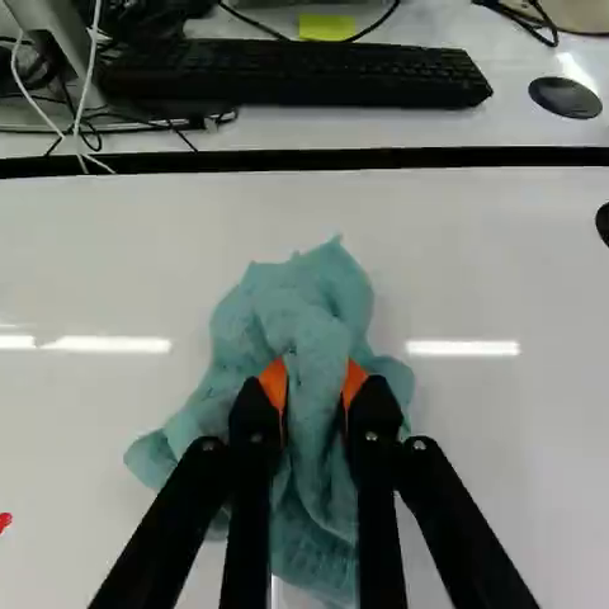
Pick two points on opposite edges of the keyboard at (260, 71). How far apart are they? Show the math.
Actual size ≈ 42.4 cm
Opposite edges: (104, 69), (484, 76)
Size in pixels = √((484 − 104)² + (76 − 69)²) = 380 px
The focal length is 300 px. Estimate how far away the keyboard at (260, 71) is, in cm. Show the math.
Distance from the camera = focal length × actual size ÷ size in pixels = 300 × 42.4 ÷ 380 = 33.5 cm
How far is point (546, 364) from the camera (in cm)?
21.9
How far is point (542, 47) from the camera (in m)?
0.422
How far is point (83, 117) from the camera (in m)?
0.327
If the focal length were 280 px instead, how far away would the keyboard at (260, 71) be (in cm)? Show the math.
Distance from the camera = focal length × actual size ÷ size in pixels = 280 × 42.4 ÷ 380 = 31.2 cm
